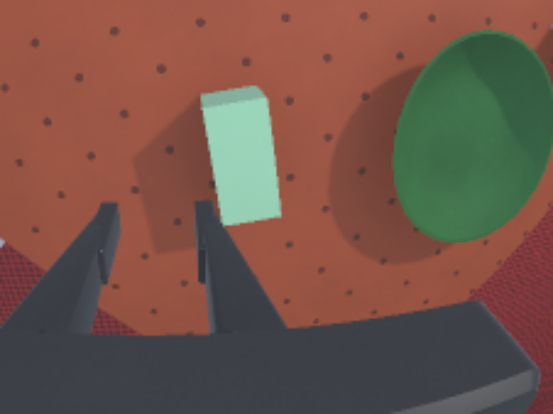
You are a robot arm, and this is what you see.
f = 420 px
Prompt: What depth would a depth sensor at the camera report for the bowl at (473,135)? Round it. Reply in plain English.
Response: Close to 31 cm.

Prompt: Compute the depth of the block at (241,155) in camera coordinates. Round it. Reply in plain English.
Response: I'd say 24 cm.

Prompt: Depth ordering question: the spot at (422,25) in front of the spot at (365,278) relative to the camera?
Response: yes

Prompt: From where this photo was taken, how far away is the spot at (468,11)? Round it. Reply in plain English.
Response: Estimated at 27 cm.

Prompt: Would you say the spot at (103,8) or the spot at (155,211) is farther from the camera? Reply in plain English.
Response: The more distant is the spot at (155,211).

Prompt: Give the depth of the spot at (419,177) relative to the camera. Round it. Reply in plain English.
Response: Its depth is about 31 cm.

